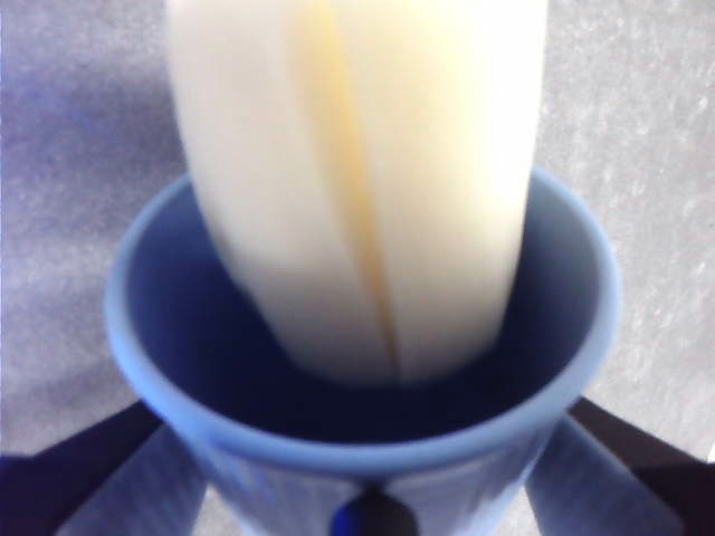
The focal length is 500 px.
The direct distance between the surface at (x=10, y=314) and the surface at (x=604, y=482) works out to 13 centimetres.
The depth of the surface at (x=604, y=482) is 9 centimetres.
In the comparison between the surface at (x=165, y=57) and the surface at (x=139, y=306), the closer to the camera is the surface at (x=139, y=306).
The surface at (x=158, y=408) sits 6 centimetres from the camera.
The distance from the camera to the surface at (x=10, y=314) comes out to 12 centimetres.
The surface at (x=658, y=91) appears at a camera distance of 27 centimetres.
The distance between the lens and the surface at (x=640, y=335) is 38 centimetres.
